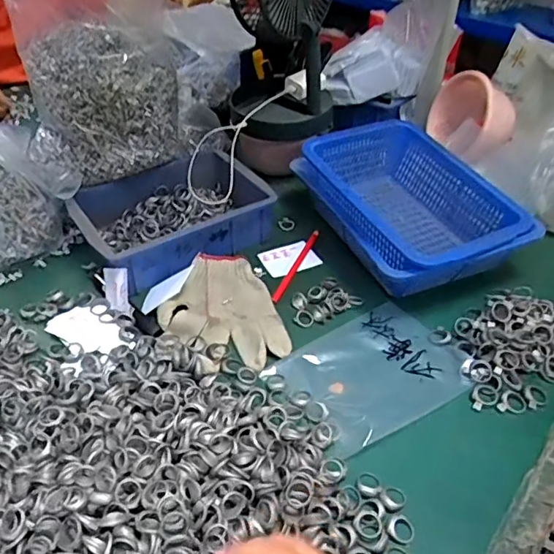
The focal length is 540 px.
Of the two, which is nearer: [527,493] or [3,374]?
[527,493]

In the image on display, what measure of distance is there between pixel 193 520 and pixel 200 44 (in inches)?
40.62

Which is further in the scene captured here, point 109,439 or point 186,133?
point 186,133

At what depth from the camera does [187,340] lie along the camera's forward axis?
2.010 feet

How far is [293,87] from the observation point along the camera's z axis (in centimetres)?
88.2

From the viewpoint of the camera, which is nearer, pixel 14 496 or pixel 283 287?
pixel 14 496

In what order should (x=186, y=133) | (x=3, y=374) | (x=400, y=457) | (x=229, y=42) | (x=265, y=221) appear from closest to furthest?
(x=400, y=457) < (x=3, y=374) < (x=265, y=221) < (x=186, y=133) < (x=229, y=42)

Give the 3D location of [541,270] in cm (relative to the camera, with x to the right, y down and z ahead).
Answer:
(34.1, -0.8, 69.5)

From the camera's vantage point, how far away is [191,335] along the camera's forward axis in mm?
614

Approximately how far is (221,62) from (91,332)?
721mm

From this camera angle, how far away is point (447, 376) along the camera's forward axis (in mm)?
581

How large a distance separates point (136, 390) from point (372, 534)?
0.27 meters

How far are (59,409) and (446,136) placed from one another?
877mm

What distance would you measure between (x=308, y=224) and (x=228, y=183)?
146 millimetres

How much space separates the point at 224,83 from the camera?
1.10 meters

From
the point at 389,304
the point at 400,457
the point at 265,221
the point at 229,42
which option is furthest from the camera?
the point at 229,42

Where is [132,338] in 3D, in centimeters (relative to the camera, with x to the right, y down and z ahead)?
(-16.5, 7.0, 61.9)

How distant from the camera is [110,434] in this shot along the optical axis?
485 mm

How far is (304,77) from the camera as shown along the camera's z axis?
33.90 inches

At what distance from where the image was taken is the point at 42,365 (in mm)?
580

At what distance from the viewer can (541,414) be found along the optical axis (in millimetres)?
546

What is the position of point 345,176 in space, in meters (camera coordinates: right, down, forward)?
(0.100, -0.147, 0.791)

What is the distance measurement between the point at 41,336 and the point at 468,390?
48.0 cm
